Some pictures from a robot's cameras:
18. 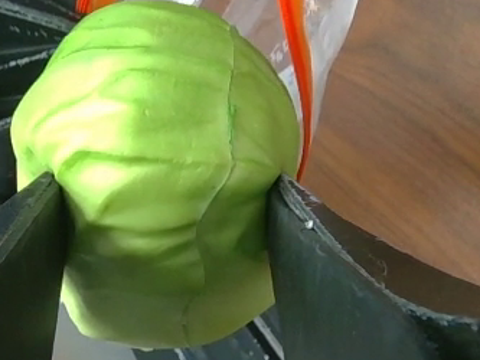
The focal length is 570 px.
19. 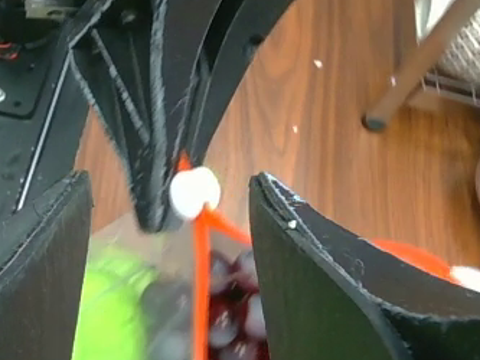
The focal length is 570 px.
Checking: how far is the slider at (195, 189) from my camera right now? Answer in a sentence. The distance between the camera and the slider at (195, 189) comes out to 0.193 m.
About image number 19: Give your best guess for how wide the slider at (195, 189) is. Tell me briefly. Measured across, the slider at (195, 189) comes to 0.018 m.
